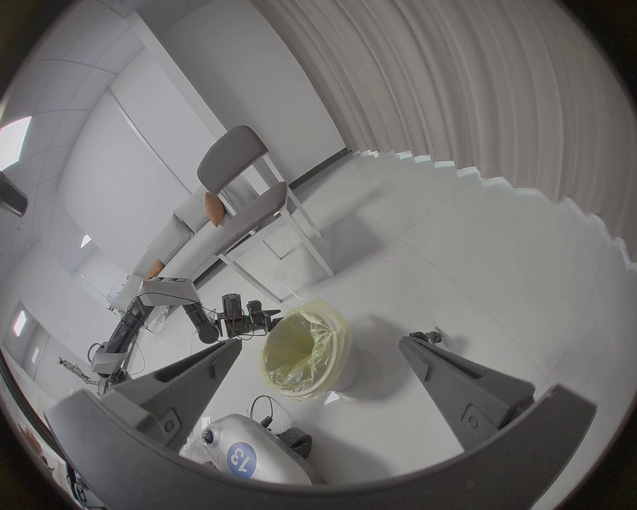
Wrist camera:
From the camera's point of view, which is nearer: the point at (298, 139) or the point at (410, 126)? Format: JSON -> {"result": "point at (410, 126)"}
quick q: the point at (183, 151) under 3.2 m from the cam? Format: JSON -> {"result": true}
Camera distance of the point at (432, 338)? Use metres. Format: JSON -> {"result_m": 0.329}
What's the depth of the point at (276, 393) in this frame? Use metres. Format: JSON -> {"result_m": 0.568}
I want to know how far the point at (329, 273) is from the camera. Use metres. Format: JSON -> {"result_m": 0.836}
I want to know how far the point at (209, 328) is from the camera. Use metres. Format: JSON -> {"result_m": 0.413}
